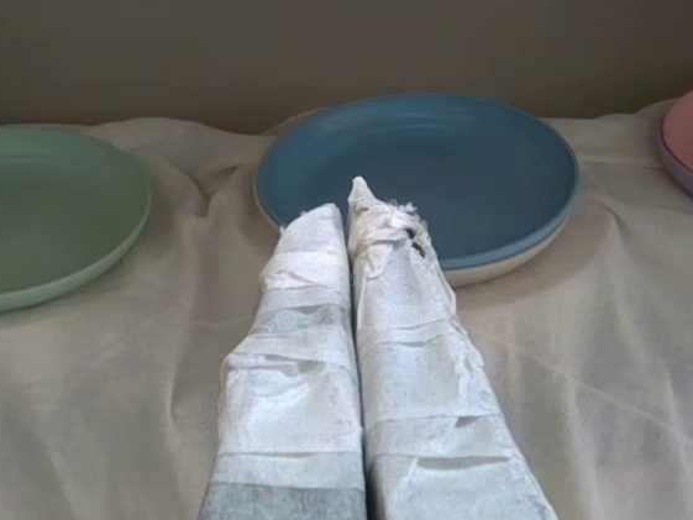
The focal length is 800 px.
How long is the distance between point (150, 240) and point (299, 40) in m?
0.284

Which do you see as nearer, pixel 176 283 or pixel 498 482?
pixel 498 482

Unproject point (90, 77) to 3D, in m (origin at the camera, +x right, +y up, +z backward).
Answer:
(-0.227, 0.161, -0.682)

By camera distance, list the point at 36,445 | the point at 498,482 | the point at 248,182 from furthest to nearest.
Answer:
the point at 248,182 > the point at 36,445 > the point at 498,482

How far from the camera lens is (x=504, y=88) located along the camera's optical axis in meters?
0.729

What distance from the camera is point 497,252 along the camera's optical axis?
42.4cm

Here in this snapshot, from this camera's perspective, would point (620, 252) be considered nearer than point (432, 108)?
Yes

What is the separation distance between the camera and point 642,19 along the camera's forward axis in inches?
27.82

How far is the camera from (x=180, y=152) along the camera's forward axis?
57.8cm

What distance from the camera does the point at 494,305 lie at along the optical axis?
429 mm

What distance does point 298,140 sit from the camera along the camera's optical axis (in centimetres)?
54.0

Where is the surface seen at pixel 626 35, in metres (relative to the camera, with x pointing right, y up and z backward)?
(0.242, 0.196, -0.714)

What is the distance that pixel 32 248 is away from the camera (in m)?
0.477

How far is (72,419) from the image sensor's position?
42.1cm

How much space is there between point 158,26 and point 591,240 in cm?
40.7

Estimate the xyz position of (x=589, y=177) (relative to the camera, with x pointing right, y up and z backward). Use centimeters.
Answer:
(15.5, 5.3, -52.7)

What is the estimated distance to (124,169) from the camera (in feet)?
1.746

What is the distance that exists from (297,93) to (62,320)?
355mm

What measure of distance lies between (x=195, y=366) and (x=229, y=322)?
0.034 meters

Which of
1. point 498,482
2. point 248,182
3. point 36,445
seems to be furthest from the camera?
point 248,182

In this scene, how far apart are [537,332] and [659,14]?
40.4 cm

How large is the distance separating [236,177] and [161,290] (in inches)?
4.45
